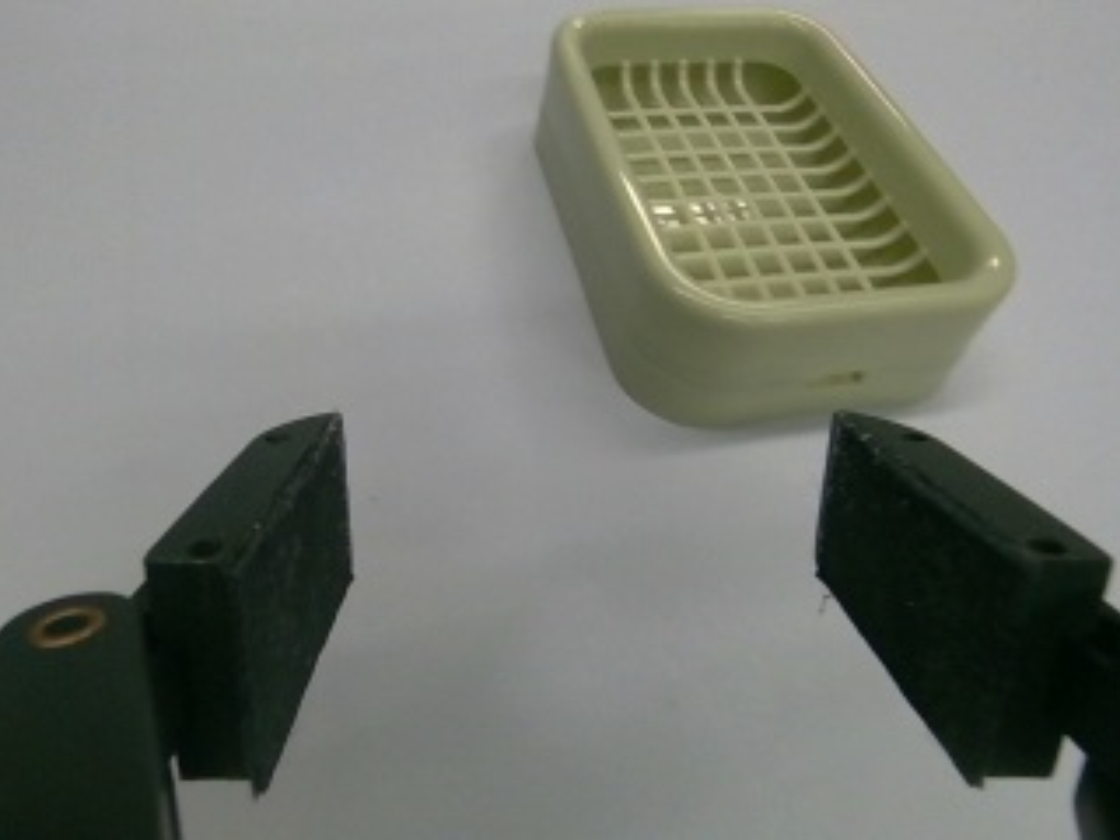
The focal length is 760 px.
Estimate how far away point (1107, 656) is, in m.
0.066
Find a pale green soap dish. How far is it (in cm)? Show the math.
Position in the image: (792, 257)
Opposite edges: (565, 230), (958, 180)
Apparent size = √((958 - 565)² + (230 - 180)²) = 396 px
Actual size ≈ 9.4 cm
Distance = focal length × actual size / apparent size = 760 × 9.4 / 396 = 18.0 cm
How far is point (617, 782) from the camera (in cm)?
12.7
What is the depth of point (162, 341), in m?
0.175
